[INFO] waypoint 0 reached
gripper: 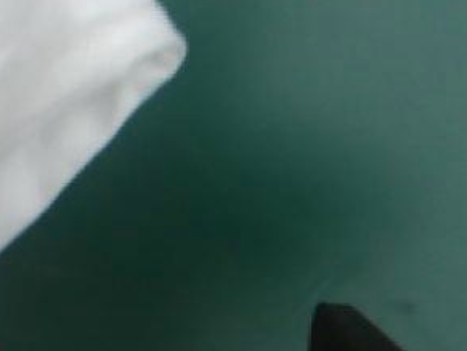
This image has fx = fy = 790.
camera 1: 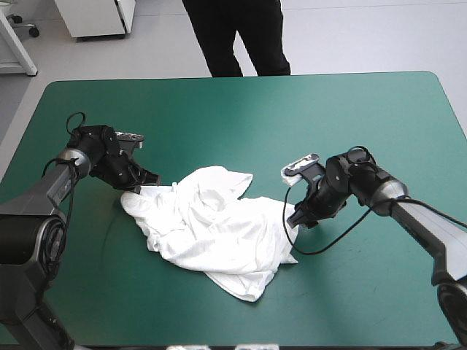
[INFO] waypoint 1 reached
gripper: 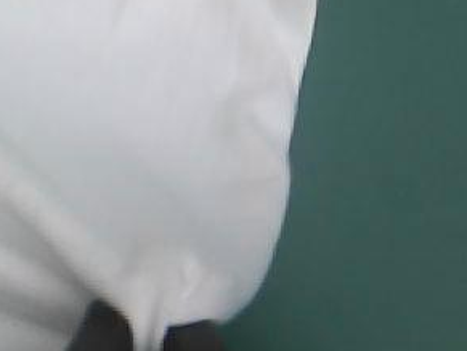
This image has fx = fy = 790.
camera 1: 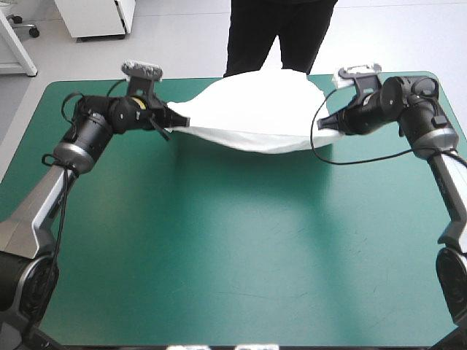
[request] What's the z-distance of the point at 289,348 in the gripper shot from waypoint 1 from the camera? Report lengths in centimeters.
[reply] 29.1 cm
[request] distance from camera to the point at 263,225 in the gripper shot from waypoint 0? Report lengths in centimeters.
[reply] 15.4 cm
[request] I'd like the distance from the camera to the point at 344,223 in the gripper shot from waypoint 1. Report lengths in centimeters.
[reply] 30.0 cm
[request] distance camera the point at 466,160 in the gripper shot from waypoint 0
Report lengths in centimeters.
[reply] 15.4 cm
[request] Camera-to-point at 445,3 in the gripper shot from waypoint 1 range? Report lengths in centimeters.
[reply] 31.8 cm
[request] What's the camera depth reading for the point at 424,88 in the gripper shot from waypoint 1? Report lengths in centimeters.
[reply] 31.1 cm
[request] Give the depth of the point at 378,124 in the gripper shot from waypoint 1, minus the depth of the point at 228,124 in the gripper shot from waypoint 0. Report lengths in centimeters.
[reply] 15.8 cm
